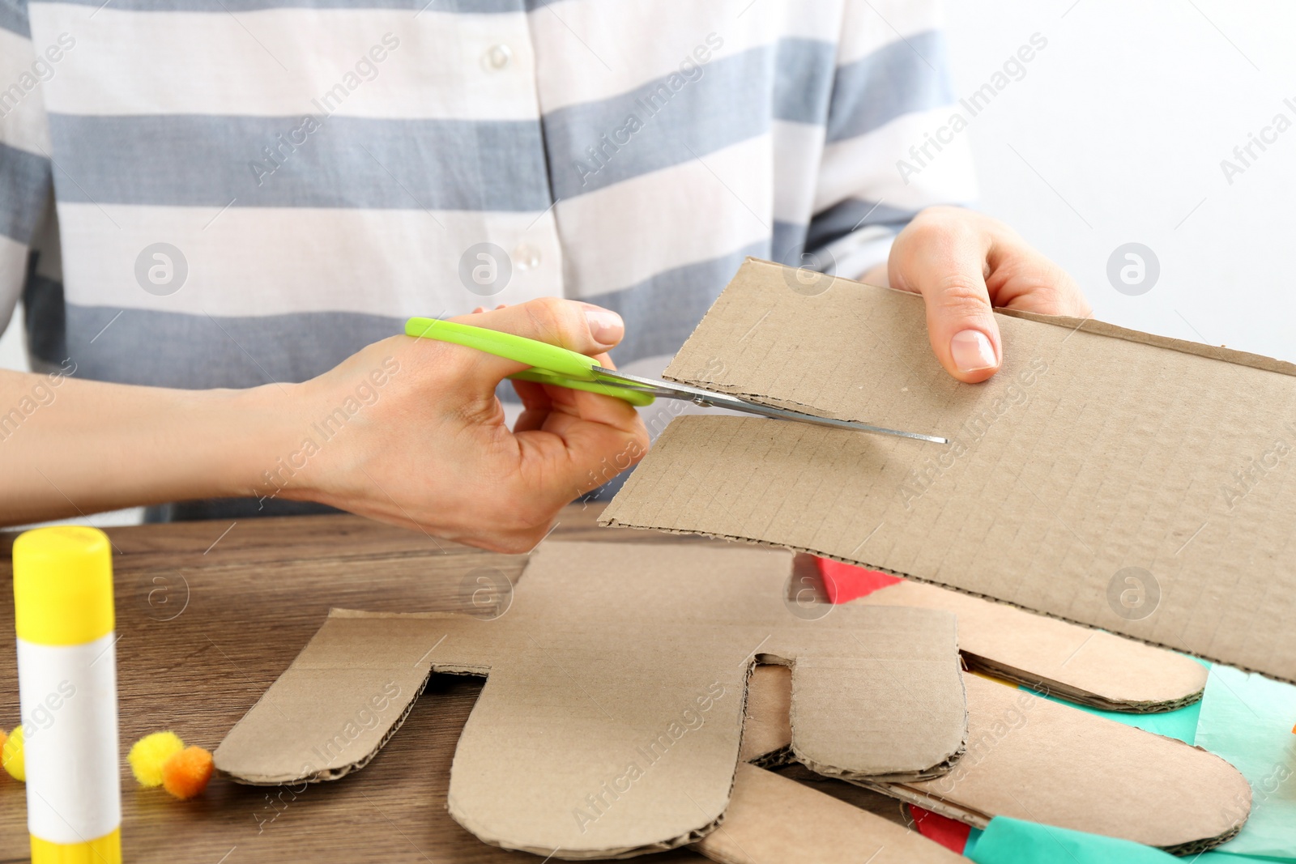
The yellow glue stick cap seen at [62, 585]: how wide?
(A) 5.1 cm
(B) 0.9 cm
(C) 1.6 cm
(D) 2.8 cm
(D) 2.8 cm

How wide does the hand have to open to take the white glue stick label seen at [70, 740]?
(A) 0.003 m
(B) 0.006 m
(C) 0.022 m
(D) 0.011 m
(C) 0.022 m

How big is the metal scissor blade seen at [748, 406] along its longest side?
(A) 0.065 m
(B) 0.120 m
(B) 0.120 m

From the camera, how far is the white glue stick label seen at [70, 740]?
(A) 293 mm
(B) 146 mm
(A) 293 mm

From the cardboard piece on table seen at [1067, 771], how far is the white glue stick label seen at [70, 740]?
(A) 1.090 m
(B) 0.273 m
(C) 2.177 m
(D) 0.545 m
(B) 0.273 m

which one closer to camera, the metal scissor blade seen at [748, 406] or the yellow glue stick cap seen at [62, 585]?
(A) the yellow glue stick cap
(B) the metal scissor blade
(A) the yellow glue stick cap

